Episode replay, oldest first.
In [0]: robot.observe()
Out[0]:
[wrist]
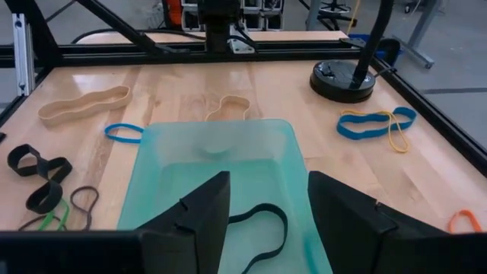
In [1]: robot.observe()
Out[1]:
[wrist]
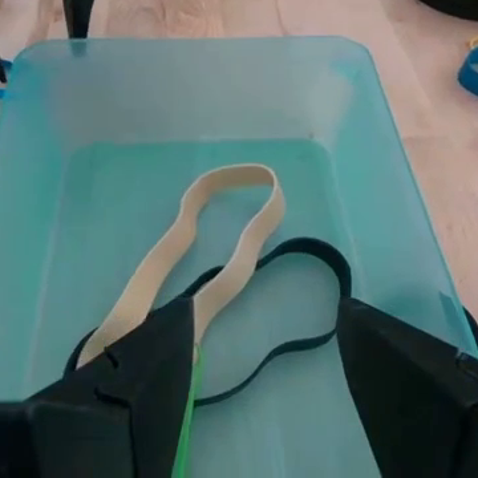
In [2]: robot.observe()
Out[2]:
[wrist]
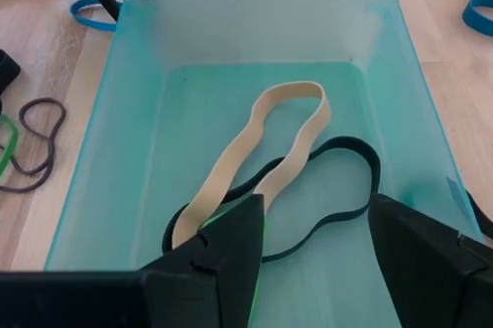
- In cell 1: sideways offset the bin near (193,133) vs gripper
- 0.030 m to the left.
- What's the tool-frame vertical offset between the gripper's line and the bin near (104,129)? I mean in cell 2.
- 0.006 m up.
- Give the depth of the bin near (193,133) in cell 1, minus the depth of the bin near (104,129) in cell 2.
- 0.102 m.
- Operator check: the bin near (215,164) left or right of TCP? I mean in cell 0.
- Left.
